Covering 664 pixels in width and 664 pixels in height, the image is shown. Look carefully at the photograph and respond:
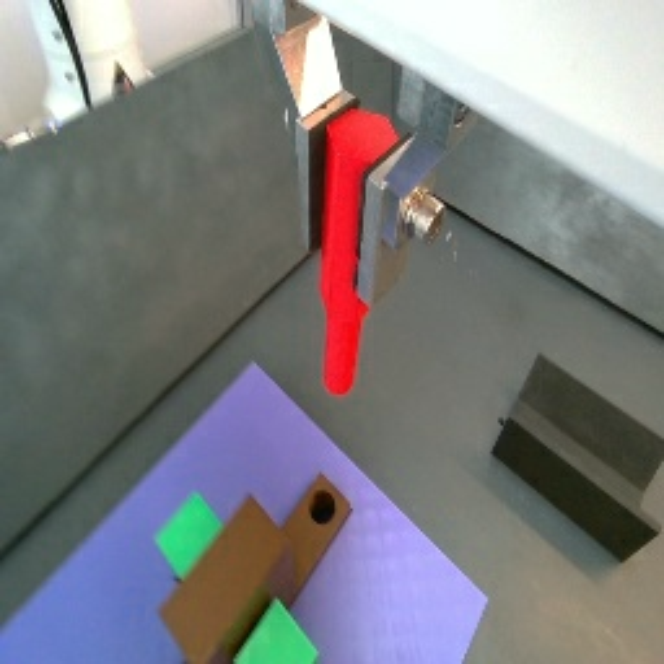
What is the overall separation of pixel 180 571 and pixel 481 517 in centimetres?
25.4

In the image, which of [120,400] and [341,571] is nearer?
[341,571]

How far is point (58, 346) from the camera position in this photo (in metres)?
0.356

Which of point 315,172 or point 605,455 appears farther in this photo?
point 605,455

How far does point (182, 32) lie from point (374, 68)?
0.535m

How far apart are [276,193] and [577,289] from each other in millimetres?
381

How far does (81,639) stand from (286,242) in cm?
35.0

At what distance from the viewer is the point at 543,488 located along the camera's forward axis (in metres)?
0.359

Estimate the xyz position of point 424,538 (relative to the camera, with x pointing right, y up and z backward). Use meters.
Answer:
(0.071, -0.109, -0.289)

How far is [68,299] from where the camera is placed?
0.361 meters

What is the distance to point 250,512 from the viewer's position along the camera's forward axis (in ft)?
0.705

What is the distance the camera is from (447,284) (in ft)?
1.644

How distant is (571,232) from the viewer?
19.73 inches

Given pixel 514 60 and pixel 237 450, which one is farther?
pixel 237 450

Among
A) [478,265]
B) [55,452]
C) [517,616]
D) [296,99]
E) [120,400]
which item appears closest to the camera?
[296,99]

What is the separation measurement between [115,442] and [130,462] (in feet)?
0.083

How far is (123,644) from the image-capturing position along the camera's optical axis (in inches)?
9.93

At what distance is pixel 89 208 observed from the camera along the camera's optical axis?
1.228 feet

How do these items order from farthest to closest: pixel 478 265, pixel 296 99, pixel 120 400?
pixel 478 265, pixel 120 400, pixel 296 99

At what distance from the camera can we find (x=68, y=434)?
0.357 m

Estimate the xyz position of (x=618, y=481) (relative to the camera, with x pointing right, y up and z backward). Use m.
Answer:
(0.266, -0.099, -0.364)

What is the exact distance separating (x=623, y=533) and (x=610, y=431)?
76mm

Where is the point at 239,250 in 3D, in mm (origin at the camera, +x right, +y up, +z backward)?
(-95, 72, -460)
